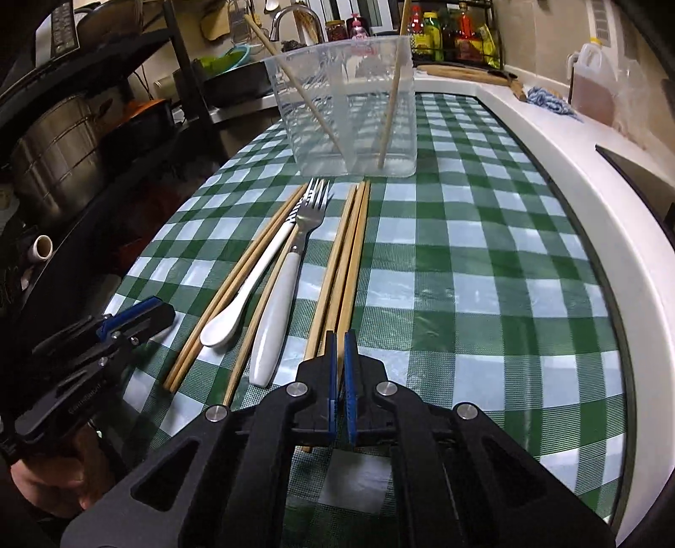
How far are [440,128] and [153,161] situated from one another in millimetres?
718

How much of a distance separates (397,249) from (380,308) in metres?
0.05

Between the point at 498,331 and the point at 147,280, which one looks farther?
the point at 147,280

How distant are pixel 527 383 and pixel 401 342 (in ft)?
0.27

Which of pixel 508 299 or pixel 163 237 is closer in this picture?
pixel 508 299

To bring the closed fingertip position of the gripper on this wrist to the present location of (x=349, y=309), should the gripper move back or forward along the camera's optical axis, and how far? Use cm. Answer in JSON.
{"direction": "forward", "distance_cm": 3.0}

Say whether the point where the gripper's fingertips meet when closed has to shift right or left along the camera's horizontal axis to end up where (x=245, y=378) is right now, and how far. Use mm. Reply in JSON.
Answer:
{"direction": "left", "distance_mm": 57}

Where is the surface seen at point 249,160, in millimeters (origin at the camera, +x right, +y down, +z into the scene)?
(-143, -187, 375)

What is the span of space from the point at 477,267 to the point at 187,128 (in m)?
0.87

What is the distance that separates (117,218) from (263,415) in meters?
0.78

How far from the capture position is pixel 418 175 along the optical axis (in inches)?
9.95

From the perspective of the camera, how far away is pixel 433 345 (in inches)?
5.35

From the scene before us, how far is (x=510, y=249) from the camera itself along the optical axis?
0.17 m

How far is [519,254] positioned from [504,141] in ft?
0.85

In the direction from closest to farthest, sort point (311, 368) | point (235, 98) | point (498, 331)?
1. point (311, 368)
2. point (498, 331)
3. point (235, 98)

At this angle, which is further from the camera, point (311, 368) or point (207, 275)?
point (207, 275)

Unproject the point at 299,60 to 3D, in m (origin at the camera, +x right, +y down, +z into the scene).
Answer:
(-0.036, -0.204, 0.181)

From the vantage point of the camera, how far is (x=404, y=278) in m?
0.17

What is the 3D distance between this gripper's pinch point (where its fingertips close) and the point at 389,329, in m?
0.04

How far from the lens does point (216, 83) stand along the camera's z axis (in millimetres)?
514

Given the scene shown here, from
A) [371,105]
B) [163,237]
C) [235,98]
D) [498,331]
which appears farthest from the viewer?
[235,98]

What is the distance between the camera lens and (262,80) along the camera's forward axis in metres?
0.56

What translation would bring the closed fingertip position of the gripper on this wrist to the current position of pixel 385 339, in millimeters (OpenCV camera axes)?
(27, 0, 15)

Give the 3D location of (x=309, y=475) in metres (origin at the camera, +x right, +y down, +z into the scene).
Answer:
(-0.014, 0.100, 0.101)

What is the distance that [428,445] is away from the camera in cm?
5.4

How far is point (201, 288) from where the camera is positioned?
0.20 metres

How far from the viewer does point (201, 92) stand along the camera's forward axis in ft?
1.91
